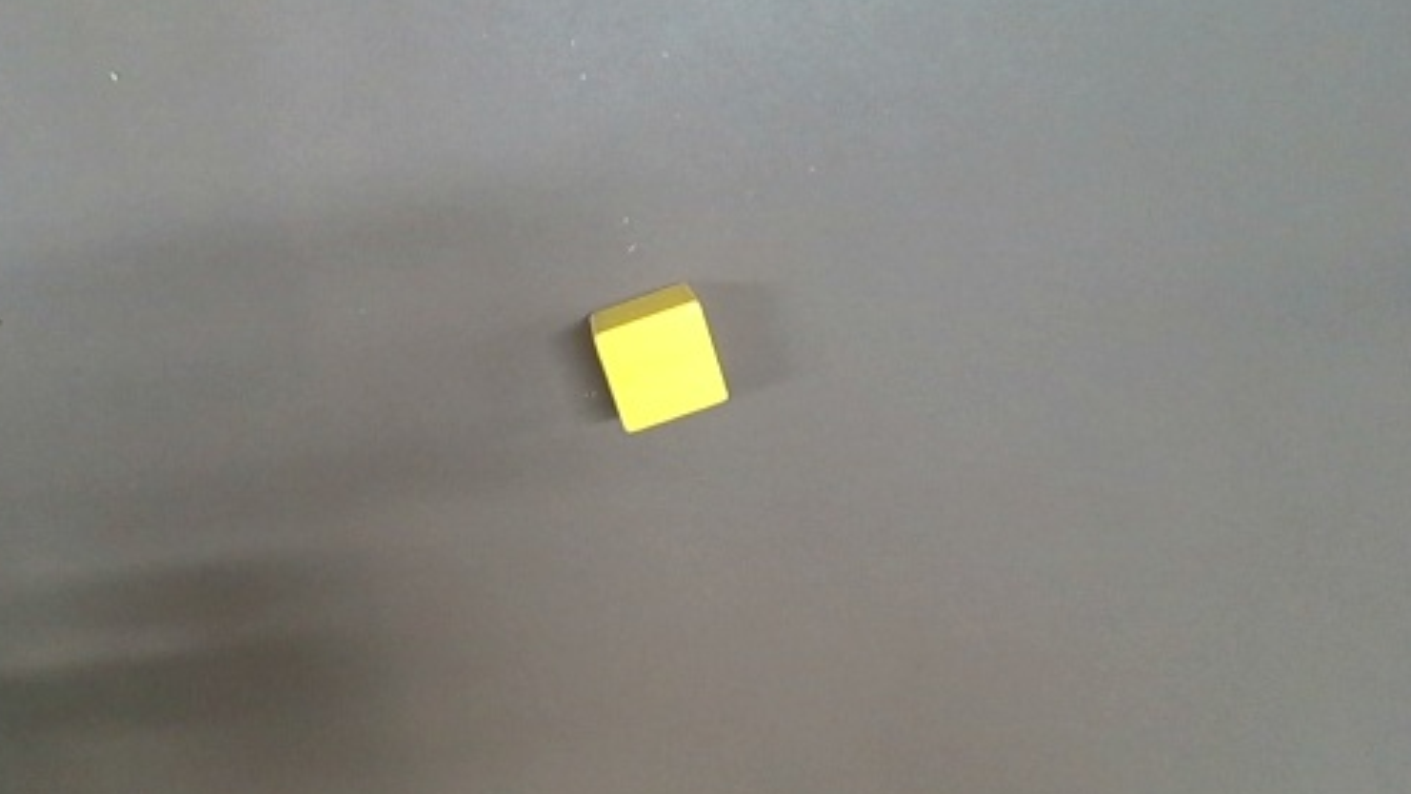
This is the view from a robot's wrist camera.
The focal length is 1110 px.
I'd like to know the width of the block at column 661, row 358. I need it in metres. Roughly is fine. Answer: Somewhere near 0.05 metres.
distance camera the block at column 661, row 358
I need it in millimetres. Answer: 502 millimetres or so.
